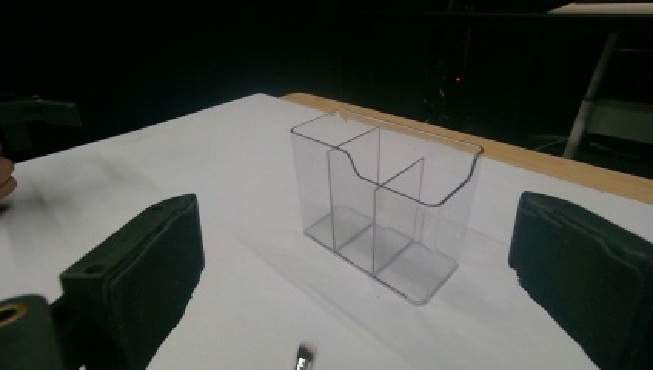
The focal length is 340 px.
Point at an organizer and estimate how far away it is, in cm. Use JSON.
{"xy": [378, 211], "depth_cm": 22.2}
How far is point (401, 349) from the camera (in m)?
0.210
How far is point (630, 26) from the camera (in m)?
0.805
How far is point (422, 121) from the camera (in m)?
1.771
